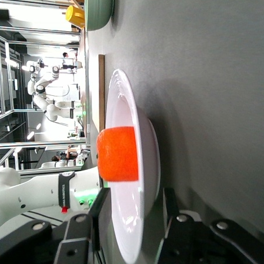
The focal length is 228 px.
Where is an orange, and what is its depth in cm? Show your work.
Location: (118, 153)
Opposite edges: (115, 127), (119, 182)
Span in the image = √((119 - 115)² + (182 - 127)²) = 55 px
Real span ≈ 5.9 cm
Depth = focal length × real span / span in the image = 228 × 5.9 / 55 = 24.5 cm
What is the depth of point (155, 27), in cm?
23.6
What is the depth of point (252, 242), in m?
0.10
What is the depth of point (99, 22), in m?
0.49
